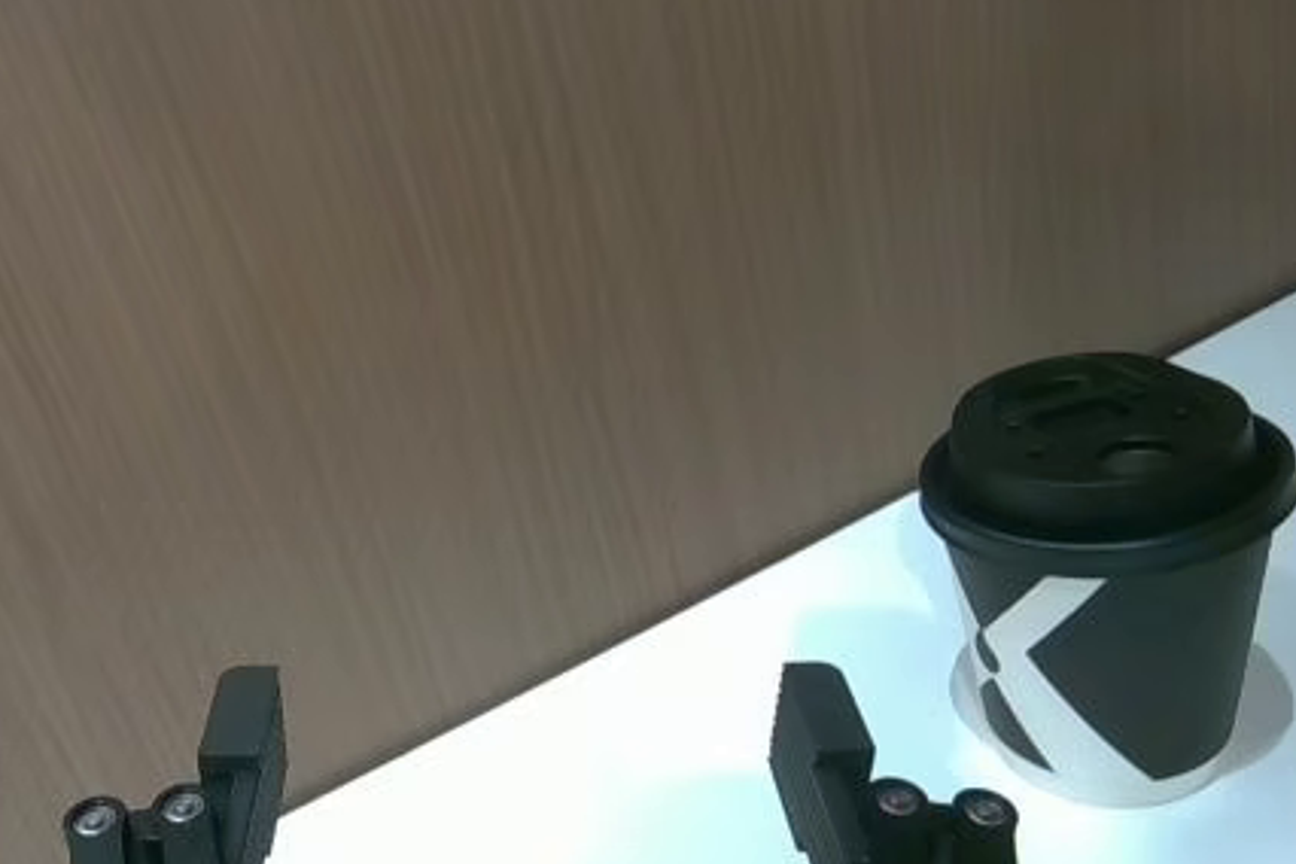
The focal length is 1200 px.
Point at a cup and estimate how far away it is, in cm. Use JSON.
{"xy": [1108, 491], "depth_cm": 28.7}
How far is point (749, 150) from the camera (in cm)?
43.1
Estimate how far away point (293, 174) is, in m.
0.365
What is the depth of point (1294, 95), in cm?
54.3
